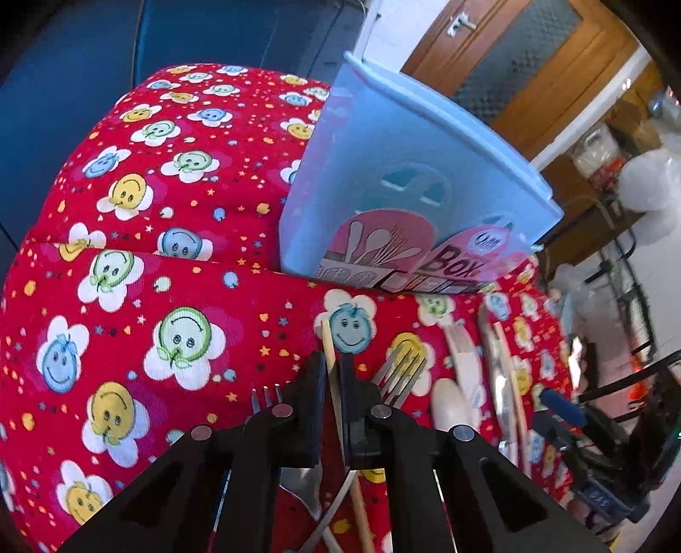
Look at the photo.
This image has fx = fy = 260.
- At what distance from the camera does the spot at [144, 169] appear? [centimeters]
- Around 13.2 centimeters
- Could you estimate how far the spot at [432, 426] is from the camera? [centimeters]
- Around 13.3 centimeters
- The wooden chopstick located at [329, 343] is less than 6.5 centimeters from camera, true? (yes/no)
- No
